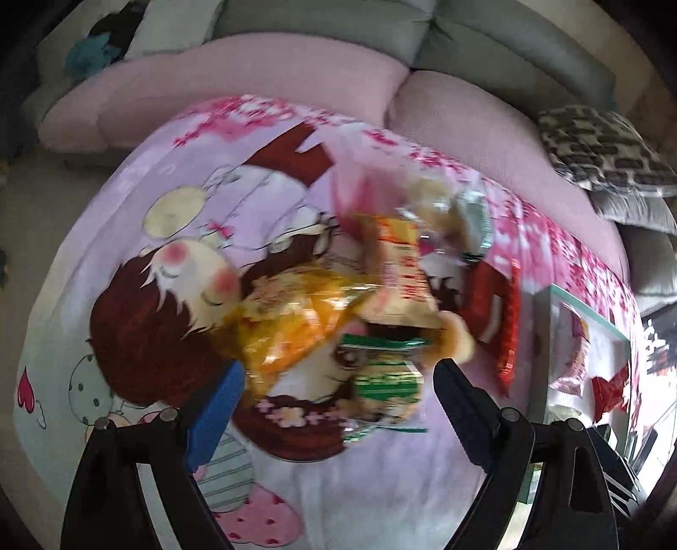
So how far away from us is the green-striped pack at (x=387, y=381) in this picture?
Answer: 16.4 cm.
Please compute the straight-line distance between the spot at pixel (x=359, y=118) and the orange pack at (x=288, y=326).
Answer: 37.0 cm.
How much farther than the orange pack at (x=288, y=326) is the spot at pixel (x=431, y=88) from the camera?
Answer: 30.8 cm.
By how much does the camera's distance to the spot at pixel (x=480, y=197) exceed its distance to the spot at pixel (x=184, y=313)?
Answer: 2.7 cm.
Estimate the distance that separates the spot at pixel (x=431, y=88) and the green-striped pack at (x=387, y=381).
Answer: 64.2 cm.
